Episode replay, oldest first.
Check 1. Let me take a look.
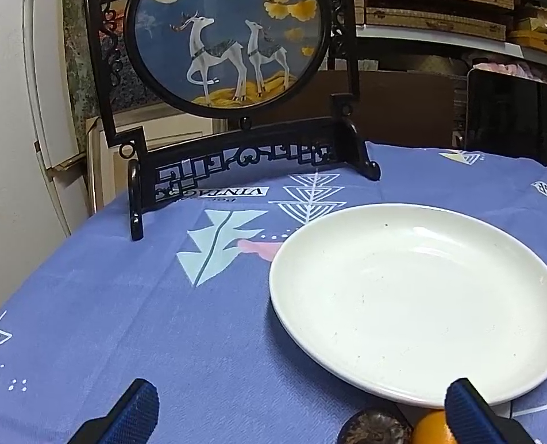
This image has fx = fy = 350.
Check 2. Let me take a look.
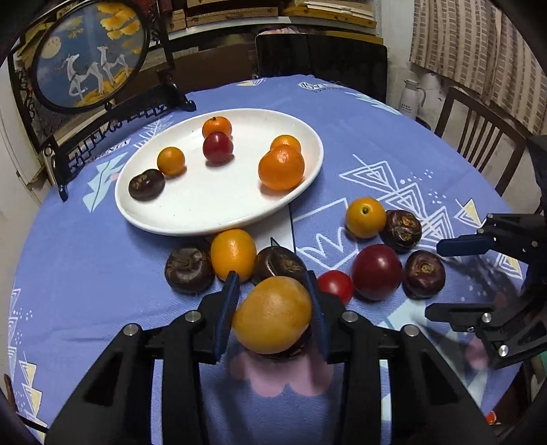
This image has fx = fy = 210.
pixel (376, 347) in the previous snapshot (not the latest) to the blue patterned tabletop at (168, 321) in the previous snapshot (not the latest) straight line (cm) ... 17.7
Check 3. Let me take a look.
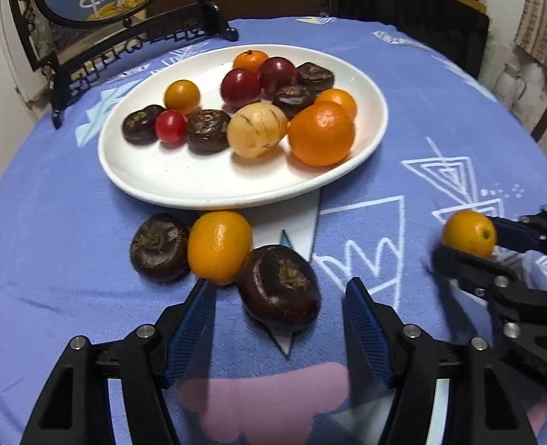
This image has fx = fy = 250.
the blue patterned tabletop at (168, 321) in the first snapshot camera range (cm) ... 29.0
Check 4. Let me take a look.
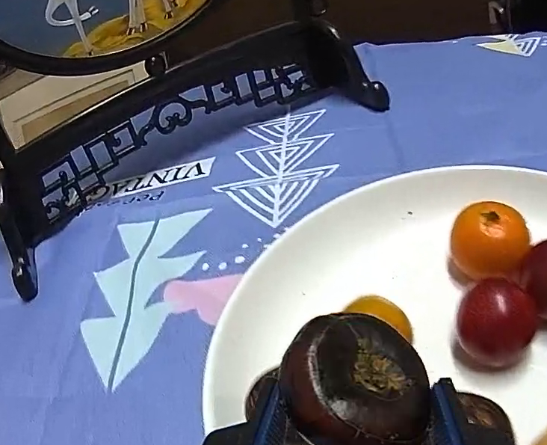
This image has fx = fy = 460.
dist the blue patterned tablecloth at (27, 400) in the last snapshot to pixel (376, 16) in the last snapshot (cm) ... 108.2
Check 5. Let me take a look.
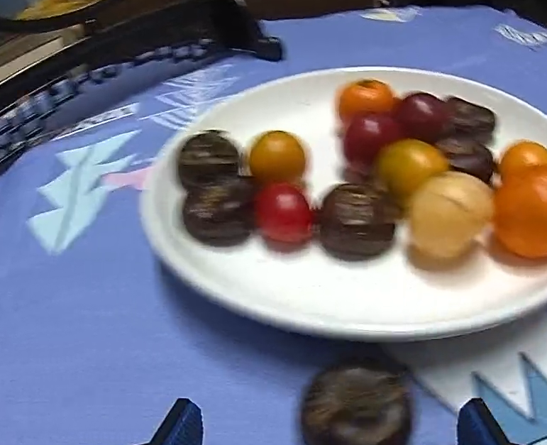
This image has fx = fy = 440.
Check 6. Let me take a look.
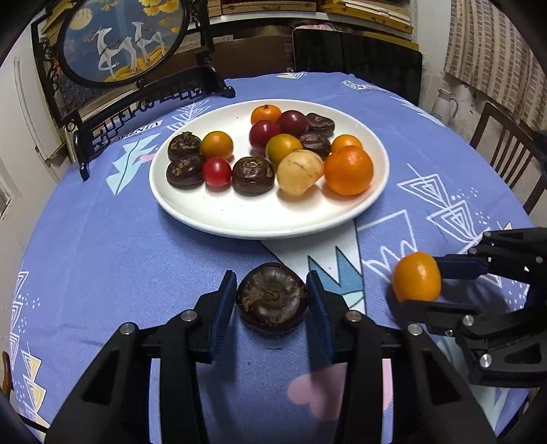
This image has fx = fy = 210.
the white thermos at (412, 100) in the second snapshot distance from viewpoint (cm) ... 93.4
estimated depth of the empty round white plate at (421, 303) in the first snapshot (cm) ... 26.9
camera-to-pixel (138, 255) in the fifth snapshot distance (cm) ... 24.8
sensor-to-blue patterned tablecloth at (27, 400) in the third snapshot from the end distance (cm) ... 25.8
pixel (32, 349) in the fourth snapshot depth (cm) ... 29.7
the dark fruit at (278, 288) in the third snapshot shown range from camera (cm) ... 10.4
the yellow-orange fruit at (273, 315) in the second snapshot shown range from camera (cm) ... 8.6
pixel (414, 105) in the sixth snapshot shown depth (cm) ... 109.9
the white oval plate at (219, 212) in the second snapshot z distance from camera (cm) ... 19.8
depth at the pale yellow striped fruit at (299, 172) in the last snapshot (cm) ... 15.7
